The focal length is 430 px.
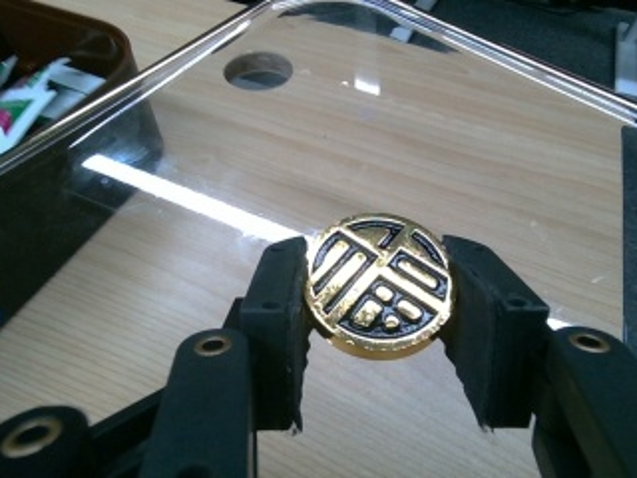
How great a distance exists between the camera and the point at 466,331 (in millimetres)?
82

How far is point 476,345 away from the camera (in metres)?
0.077

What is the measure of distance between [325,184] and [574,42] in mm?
1772

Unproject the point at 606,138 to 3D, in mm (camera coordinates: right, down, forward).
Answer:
(189, -66, 276)

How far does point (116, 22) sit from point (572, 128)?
35.5cm

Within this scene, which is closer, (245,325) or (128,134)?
(245,325)

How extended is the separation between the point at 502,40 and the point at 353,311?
5.894 ft

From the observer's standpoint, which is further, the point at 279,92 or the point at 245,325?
the point at 279,92

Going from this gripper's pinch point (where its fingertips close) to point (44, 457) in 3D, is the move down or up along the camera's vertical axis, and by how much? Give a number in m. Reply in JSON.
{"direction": "down", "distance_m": 0.019}

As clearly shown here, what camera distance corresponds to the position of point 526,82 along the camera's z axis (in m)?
0.311

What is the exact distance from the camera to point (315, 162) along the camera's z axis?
0.260 metres

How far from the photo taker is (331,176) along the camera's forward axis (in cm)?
25.3

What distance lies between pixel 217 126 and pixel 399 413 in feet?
0.664

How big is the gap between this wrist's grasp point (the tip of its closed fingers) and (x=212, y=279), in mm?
119

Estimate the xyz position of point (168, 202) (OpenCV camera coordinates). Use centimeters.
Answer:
(-8.2, -2.0, 24.1)

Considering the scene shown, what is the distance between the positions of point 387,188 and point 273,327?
0.187m

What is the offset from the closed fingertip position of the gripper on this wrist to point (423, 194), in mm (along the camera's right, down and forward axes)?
(46, -32, 133)

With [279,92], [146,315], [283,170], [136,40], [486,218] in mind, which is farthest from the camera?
[136,40]

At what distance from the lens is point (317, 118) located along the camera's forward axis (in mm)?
285

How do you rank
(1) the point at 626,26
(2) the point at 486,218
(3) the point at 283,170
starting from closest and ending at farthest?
1. (2) the point at 486,218
2. (3) the point at 283,170
3. (1) the point at 626,26

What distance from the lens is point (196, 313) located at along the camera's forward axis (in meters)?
0.201

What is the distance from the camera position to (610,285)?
0.685 feet

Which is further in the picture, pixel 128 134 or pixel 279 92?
pixel 279 92

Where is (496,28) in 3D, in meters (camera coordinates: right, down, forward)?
(0.683, -0.805, 1.622)

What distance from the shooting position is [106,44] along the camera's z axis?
0.234m

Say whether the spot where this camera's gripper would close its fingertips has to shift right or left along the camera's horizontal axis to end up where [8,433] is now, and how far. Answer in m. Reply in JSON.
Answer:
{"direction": "left", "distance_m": 0.052}

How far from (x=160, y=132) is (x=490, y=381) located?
0.256m
